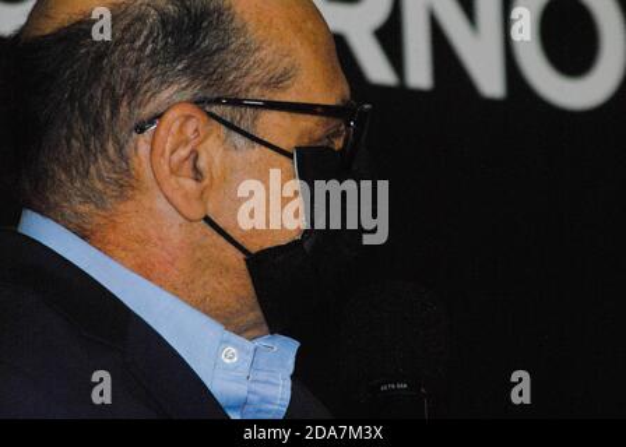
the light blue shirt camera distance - 32.7 in
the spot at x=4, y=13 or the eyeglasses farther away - The spot at x=4, y=13
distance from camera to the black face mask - 35.2 in
